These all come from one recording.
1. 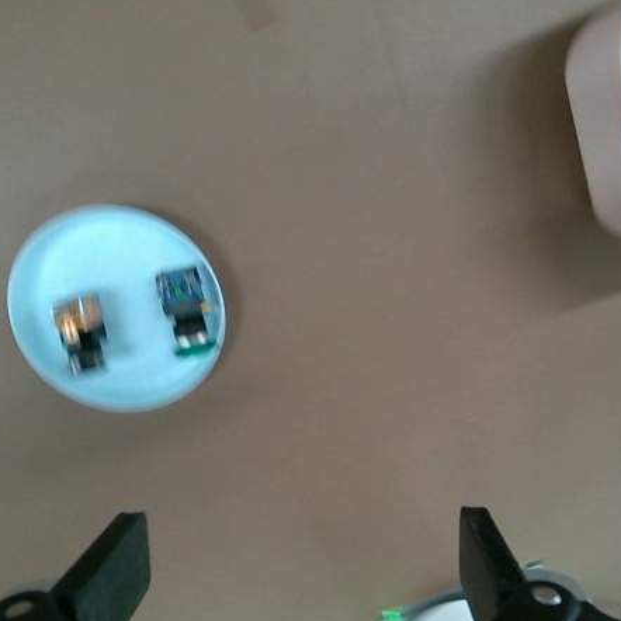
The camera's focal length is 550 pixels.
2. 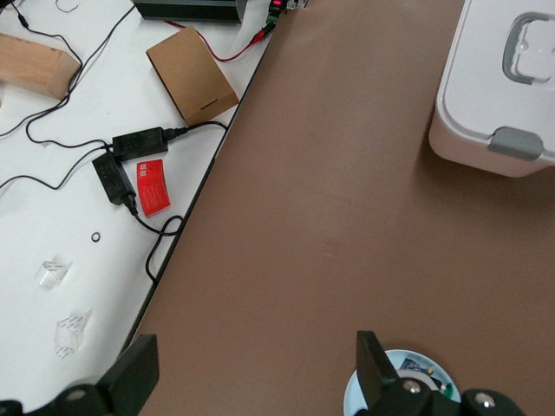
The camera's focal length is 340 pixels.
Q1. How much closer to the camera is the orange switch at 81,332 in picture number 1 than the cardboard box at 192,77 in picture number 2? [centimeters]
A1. 18.2 cm.

